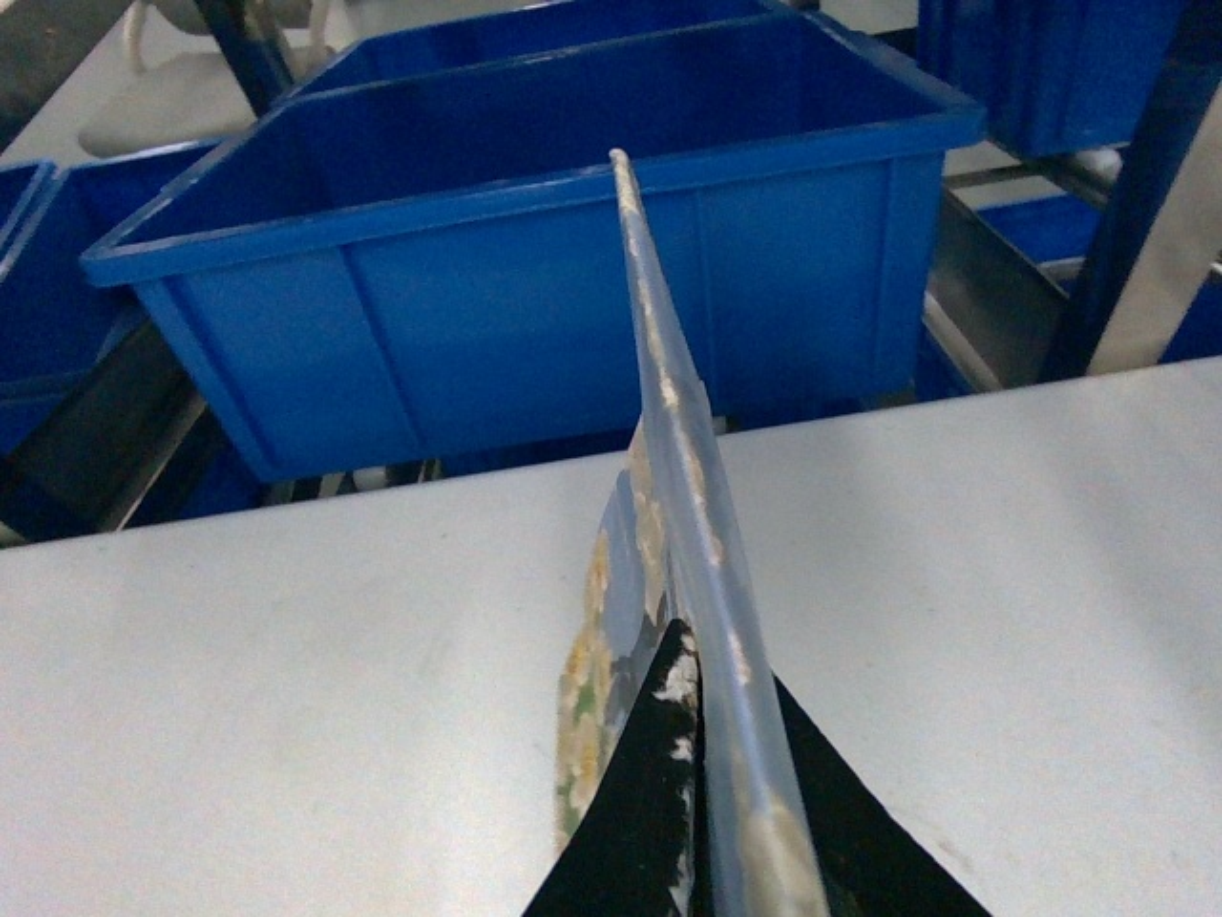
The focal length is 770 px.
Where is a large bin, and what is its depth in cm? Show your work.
Pixel: (379, 281)
Edges: (144, 302), (938, 187)
Size in the image = √((938 − 144)² + (302 − 187)²) = 802 px
Real size ≈ 43.6 cm
Distance = focal length × real size / size in the image = 770 × 43.6 / 802 = 41.9 cm
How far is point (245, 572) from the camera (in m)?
0.41
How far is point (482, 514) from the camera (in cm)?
40.8
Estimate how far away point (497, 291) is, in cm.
42.5
